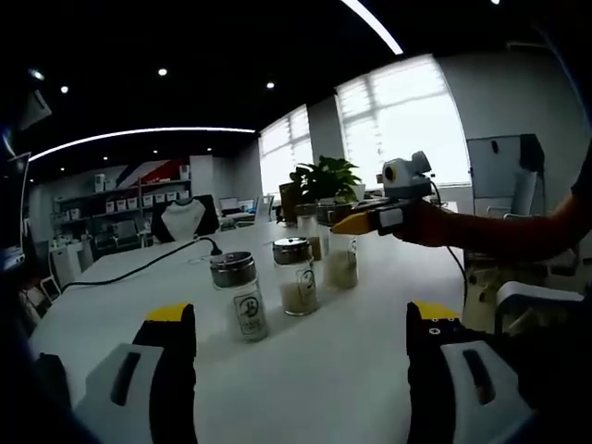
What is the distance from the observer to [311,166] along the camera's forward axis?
3.351 feet

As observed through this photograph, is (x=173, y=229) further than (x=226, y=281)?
Yes

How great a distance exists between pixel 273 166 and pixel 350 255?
13.235ft

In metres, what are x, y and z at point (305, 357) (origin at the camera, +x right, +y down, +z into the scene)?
(0.003, 0.119, 0.140)

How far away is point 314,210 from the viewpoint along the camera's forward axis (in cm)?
40.6

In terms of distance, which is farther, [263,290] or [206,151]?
[206,151]

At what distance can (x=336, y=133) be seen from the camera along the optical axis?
106.92 inches

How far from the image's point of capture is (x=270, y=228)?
1051mm

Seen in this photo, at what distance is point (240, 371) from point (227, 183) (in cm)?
553.2

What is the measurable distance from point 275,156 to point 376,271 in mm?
3979

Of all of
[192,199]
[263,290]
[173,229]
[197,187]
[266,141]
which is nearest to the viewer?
[263,290]

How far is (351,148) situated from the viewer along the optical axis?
261.2 centimetres

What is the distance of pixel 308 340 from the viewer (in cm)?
16.3

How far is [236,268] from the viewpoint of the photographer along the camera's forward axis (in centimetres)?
15.9

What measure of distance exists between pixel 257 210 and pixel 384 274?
2.425m

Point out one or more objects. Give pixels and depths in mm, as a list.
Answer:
- seasoning bottle (339, 252): 259 mm
- white table (370, 305): 211 mm

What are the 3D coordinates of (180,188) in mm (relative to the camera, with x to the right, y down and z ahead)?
(-3064, -827, 4180)

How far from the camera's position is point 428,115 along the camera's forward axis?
168.5 cm
